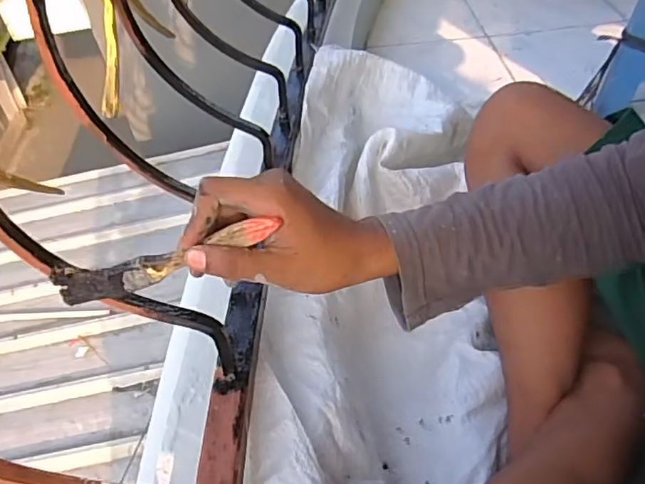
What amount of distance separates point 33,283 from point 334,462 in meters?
2.15

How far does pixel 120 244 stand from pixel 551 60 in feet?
6.06

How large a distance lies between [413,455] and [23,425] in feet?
5.57

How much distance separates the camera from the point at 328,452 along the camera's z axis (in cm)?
47.7

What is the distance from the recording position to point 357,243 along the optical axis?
378 millimetres

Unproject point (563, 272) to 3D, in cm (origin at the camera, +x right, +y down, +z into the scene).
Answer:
(18.7, 2.4, 43.5)

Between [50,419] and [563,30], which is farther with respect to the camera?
[50,419]

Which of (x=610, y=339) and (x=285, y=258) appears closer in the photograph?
(x=285, y=258)

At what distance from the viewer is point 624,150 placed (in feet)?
1.37

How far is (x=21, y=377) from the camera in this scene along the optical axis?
6.583 feet

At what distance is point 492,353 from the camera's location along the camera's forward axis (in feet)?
1.96

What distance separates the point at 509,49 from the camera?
1.16m

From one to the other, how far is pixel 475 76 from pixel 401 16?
0.31 m

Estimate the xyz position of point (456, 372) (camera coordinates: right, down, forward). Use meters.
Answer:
(0.142, 0.138, 0.593)

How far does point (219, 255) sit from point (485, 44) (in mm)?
1008

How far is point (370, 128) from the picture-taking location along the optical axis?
0.80m

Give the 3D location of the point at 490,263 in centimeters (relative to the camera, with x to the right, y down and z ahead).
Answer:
(12.4, 1.6, 41.4)

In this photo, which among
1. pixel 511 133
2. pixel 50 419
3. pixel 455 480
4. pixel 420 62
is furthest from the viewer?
pixel 50 419

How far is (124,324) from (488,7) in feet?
5.26

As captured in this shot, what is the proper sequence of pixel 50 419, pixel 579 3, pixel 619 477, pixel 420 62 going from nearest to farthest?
1. pixel 619 477
2. pixel 420 62
3. pixel 579 3
4. pixel 50 419

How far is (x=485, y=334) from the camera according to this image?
0.63 m

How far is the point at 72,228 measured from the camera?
2.49 m

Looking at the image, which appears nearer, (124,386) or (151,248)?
(124,386)
